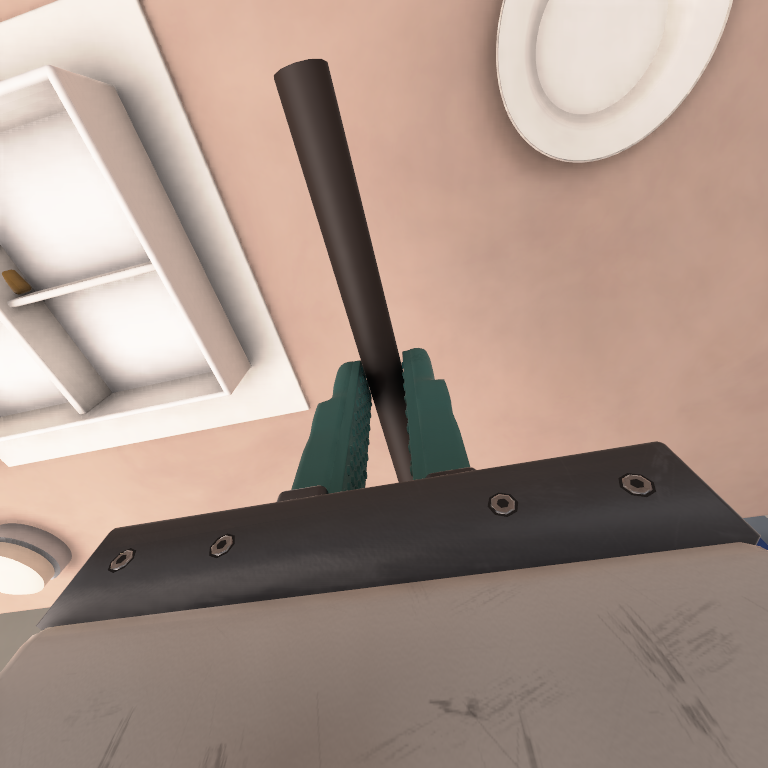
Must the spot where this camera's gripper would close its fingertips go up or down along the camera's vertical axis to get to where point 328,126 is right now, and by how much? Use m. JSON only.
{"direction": "up", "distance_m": 0.070}

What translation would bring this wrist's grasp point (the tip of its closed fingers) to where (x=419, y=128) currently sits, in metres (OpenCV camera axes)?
(0.025, -0.185, 0.103)

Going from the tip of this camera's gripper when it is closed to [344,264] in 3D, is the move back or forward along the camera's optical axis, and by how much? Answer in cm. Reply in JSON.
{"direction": "back", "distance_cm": 3.5}

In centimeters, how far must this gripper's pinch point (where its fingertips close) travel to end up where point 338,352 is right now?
20.6

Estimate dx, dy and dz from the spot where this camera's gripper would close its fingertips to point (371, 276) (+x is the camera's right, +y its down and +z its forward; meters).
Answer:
(-0.005, -0.034, -0.032)

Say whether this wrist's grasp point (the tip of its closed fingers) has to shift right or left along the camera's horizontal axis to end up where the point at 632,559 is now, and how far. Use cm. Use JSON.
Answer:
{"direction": "right", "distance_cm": 3.1}

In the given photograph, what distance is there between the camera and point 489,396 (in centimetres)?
37.7

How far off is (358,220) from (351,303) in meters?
0.03

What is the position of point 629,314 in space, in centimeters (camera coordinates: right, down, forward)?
(23.3, -6.6, 32.8)

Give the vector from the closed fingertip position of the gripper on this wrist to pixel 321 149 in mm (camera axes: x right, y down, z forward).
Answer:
(-19, -64, -52)

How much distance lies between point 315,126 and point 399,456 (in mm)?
127

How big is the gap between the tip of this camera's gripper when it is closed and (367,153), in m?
0.20

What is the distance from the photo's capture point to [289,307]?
12.88 inches

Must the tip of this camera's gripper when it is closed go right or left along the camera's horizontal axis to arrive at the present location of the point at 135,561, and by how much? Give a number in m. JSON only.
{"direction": "left", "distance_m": 0.048}

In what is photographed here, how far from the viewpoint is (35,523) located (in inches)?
19.55

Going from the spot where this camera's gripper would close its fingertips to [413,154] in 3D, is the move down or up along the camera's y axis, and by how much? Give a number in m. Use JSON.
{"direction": "up", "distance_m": 0.171}

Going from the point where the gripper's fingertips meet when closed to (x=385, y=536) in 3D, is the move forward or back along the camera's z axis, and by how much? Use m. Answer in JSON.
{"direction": "back", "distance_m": 0.096}

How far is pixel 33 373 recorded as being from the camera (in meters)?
0.36

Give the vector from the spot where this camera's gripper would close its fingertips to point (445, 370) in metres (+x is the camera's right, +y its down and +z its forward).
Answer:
(0.063, -0.010, 0.208)
